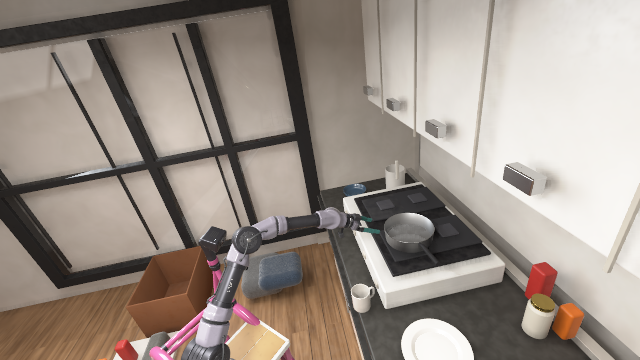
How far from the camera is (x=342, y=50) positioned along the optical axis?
240.8 cm

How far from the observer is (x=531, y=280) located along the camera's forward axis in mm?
1280

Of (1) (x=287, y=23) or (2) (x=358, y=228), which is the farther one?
(1) (x=287, y=23)

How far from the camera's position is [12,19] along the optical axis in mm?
2022

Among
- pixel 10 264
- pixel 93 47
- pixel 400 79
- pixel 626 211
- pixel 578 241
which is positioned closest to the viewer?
pixel 626 211

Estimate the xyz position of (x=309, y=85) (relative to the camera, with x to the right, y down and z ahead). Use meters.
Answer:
(-0.091, -0.822, 2.494)

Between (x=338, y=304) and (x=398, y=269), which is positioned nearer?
(x=398, y=269)

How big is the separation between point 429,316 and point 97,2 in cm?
292.9

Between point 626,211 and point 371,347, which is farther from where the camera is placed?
point 371,347

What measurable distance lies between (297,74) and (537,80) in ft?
6.225

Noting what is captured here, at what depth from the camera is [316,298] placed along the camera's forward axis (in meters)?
2.639

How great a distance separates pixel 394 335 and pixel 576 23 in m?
1.258

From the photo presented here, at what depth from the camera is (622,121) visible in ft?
1.840

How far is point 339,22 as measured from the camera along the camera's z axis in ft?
7.582

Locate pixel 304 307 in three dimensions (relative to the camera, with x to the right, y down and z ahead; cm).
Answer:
(-13.9, 114.4, 257.3)

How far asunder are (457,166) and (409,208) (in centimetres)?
48.8

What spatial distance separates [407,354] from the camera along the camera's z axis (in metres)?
1.195

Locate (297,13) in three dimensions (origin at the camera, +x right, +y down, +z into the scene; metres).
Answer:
(-0.176, -1.300, 2.239)

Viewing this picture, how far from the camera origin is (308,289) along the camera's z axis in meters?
2.744

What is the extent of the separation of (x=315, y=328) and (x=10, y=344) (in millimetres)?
2902

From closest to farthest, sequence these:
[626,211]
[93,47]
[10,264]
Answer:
1. [626,211]
2. [93,47]
3. [10,264]

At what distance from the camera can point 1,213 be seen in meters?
2.509

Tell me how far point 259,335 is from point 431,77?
136.9cm
